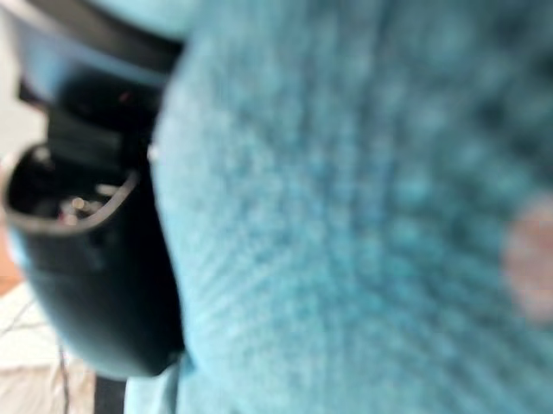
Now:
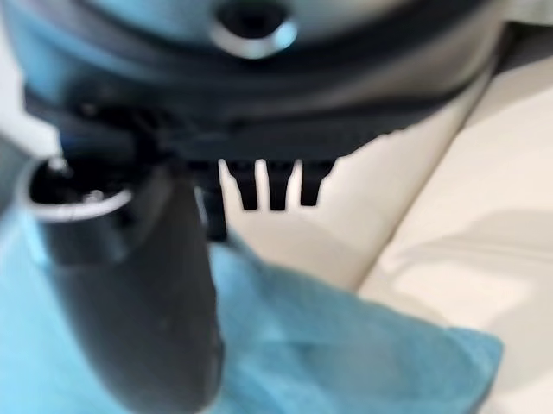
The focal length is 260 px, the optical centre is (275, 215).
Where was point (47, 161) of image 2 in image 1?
on the gripper
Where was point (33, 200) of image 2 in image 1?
on the gripper
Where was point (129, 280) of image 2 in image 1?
on the gripper
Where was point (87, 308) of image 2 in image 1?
on the gripper
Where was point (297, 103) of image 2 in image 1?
moved
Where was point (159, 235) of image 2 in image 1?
on the gripper
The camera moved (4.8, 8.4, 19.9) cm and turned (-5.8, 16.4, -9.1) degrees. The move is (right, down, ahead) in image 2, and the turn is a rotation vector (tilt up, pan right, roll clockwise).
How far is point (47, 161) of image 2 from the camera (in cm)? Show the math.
Match in image 1: it moves with the camera, so can't triangulate
Depth by eye ≈ 5.2 cm
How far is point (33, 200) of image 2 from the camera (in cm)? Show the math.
Match in image 1: it moves with the camera, so can't triangulate
Depth by eye ≈ 4.6 cm
